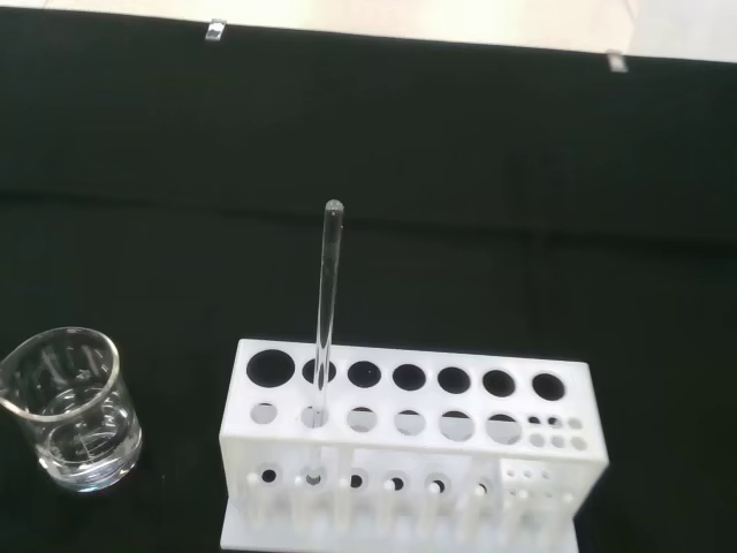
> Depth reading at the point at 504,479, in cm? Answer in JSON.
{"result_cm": 43.5}
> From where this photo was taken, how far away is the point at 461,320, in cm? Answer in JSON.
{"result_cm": 58.9}
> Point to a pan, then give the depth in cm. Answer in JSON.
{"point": null, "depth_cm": null}
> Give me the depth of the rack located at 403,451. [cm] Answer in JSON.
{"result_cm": 41.3}
